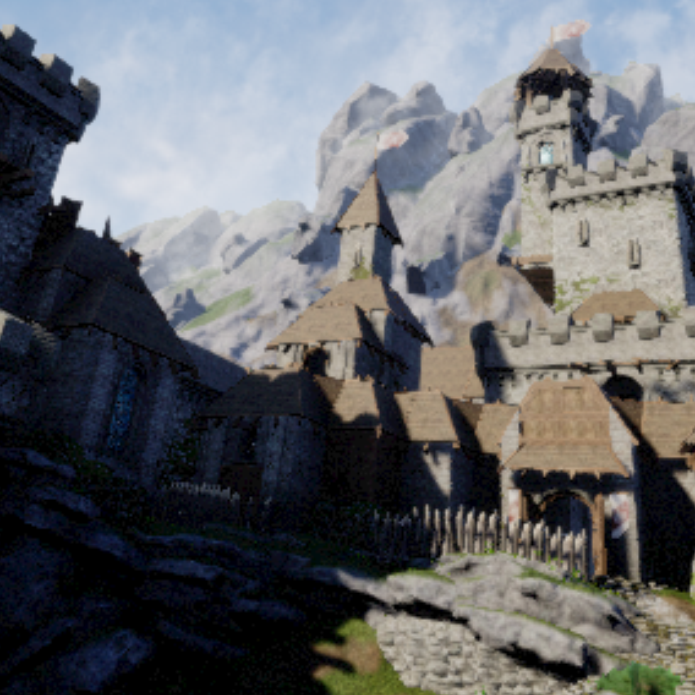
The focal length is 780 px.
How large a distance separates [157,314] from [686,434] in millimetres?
27049

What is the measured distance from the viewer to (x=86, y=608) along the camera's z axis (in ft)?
103

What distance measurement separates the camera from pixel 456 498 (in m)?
44.2

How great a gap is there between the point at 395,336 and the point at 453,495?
42.7 feet

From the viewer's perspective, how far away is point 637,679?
979 inches

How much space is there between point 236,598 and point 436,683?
8.11m

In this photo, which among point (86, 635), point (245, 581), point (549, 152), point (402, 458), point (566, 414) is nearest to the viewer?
point (86, 635)

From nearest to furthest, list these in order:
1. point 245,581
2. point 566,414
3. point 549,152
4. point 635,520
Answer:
point 245,581, point 635,520, point 566,414, point 549,152

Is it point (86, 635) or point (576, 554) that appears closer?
point (86, 635)

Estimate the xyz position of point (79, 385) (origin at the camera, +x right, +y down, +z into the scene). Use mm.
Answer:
(-11368, 1343, 33651)

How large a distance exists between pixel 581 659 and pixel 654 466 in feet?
44.2

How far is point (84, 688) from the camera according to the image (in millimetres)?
29802

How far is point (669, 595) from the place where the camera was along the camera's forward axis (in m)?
36.0

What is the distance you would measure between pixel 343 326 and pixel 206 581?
21.0 metres

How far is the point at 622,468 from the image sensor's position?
38578 mm

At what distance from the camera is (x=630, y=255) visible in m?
62.5

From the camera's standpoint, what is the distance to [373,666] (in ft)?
109

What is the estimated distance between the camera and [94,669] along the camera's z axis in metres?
29.9

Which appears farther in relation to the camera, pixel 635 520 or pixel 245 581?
pixel 635 520

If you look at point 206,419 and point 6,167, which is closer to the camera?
point 6,167

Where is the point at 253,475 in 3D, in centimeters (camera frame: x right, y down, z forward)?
(-497, 618, 4258)

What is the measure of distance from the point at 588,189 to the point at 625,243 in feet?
18.7

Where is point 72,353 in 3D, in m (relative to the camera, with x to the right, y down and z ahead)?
(-12.05, 0.03, 34.43)
